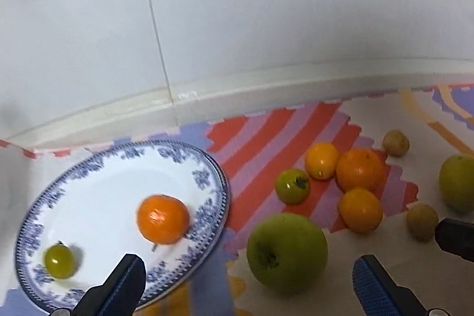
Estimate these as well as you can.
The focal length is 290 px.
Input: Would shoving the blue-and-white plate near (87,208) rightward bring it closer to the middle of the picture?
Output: yes
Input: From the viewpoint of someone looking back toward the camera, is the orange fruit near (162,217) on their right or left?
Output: right
